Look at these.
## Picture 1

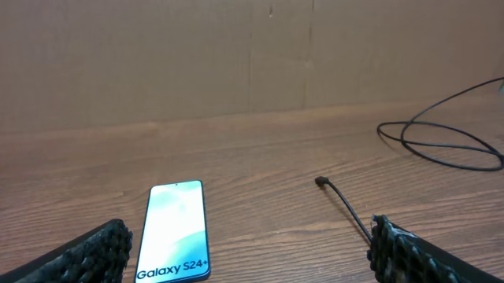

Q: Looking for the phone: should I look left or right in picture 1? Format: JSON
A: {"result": "left"}
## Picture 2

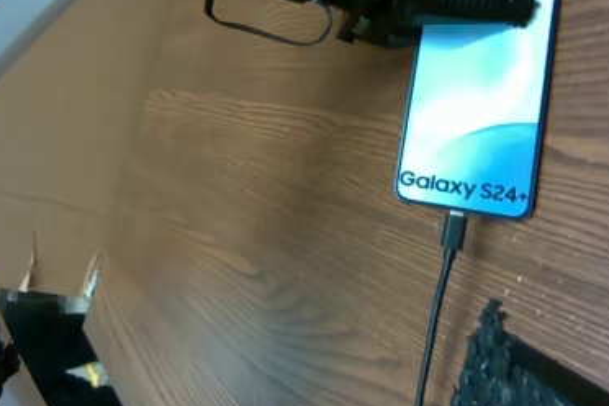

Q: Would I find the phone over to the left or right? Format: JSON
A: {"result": "right"}
